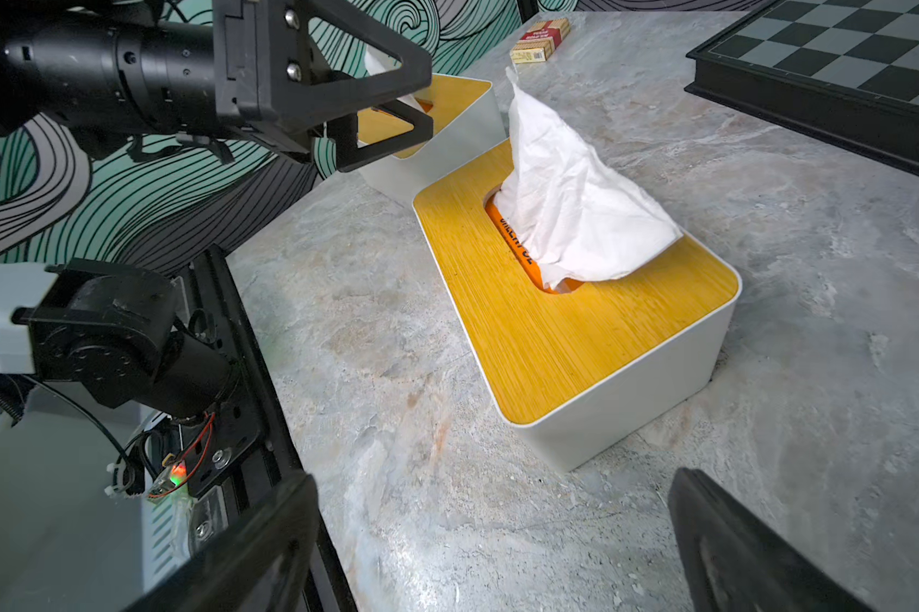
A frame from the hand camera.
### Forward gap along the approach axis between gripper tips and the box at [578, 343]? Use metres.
0.086

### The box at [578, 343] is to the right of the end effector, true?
Yes

